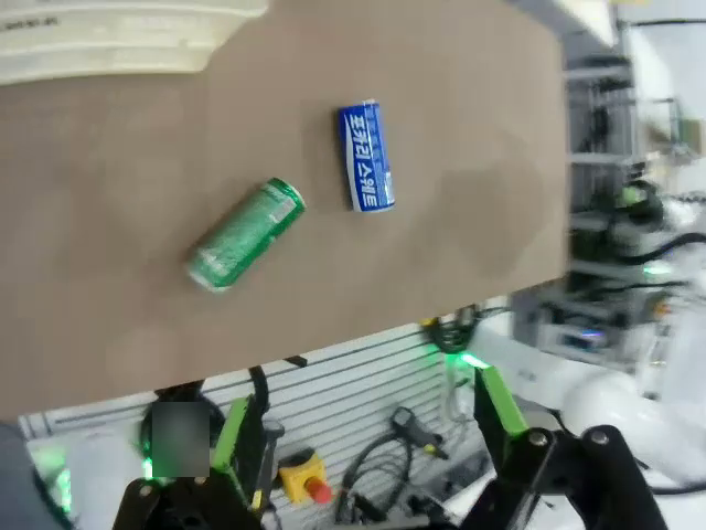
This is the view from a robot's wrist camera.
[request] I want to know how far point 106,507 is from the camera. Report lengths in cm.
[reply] 36.8 cm
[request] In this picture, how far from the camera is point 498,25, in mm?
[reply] 625 mm
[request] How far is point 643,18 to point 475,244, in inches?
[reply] 163.6 in
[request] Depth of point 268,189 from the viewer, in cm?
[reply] 39.9 cm
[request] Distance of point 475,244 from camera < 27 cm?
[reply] no
